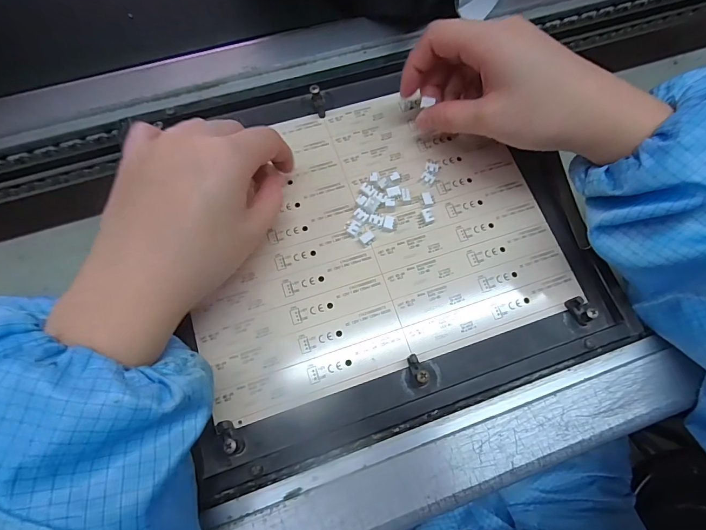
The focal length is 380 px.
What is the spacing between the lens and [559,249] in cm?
26.8

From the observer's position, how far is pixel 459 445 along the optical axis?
0.216 metres

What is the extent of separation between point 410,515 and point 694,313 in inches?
8.23

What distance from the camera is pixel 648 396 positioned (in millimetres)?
224

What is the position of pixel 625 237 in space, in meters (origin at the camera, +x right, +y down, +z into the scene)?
(0.164, -0.016, 0.218)

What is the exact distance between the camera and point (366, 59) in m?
0.319

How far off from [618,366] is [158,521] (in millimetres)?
268

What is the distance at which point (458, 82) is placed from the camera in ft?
0.903

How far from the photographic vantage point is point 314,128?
0.305 m

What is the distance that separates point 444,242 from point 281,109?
16.8 cm

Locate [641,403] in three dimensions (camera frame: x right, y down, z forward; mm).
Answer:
(181, 86, 222)

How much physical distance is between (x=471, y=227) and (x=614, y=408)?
5.84 inches

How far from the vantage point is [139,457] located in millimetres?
159

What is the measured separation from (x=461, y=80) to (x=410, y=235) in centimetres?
11.7

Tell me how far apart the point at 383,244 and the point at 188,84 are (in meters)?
0.202

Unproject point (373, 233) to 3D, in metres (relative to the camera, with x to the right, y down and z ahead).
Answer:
(0.016, -0.023, 0.272)

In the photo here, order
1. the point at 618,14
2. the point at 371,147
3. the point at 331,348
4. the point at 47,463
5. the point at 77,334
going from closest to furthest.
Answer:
1. the point at 47,463
2. the point at 77,334
3. the point at 331,348
4. the point at 371,147
5. the point at 618,14

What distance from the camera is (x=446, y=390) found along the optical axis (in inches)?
9.26

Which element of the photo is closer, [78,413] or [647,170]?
[78,413]

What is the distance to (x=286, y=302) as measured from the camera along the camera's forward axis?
0.842ft

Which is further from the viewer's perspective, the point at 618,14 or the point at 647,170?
the point at 618,14

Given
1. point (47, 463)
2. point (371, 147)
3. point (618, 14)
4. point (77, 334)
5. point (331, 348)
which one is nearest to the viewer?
point (47, 463)

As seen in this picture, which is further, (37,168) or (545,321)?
(37,168)
